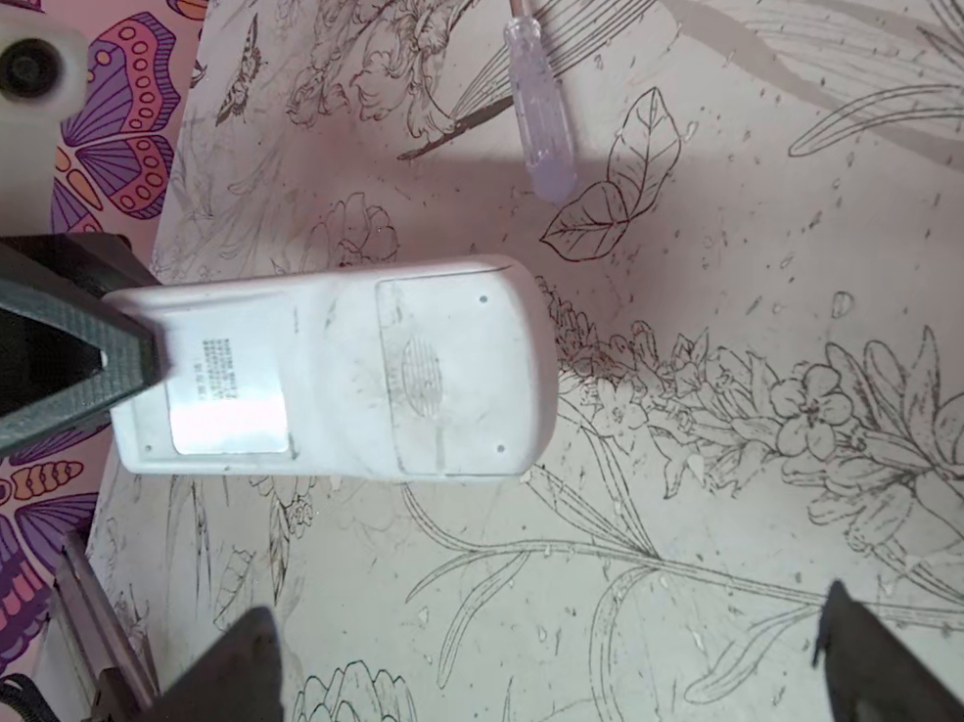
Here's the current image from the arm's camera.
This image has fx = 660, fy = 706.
(1) what side of the gripper is the white remote control at (339, 377) on, horizontally speaking, in this image?
Solution: left
(2) Is a rightward move of the battery cover at (449, 377) required to bring it in line with the stationary gripper? Reply YES or NO.
Solution: YES
(3) Is 5 cm of forward travel too little to carry the fingertips to the point where they line up with the white remote control at (339, 377)? Reply YES or NO.
Solution: YES
